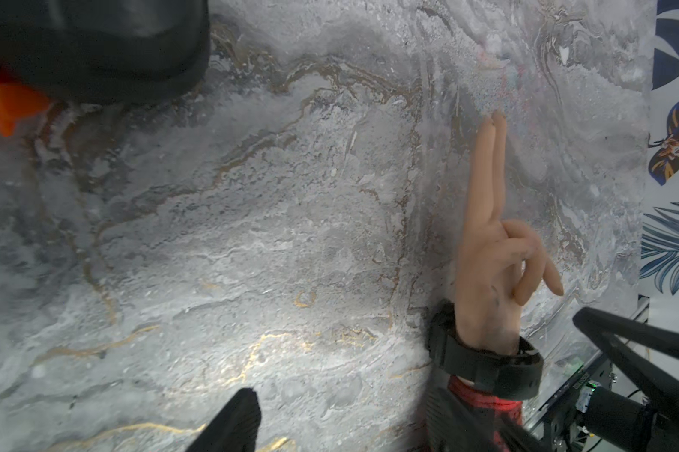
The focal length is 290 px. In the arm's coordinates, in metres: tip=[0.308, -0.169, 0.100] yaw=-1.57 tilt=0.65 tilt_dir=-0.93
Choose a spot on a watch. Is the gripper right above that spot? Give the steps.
Watch: pixel (503, 375)
Spot straight below the gripper: (266, 320)
Error right in the image ≈ 0.159 m
Error up in the image ≈ -0.053 m
Image right, in the arm's axes = (cos(yaw), sin(yaw)) = (cos(-1.57), sin(-1.57)) = (0.001, -1.000)
Image up, in the arm's axes = (-sin(yaw), cos(yaw)) = (1.000, 0.001)
Move = error right × image right + error up × image up = 0.159 × (0.001, -1.000) + (-0.053) × (1.000, 0.001) = (-0.053, -0.159) m
Target = tip + move = (0.308, -0.169) + (-0.053, -0.159) = (0.255, -0.328) m
Length of the move = √((-0.053)² + (-0.159)²) = 0.168 m
Lined up (within 0.02 m)? 0.168 ≥ 0.02, so no
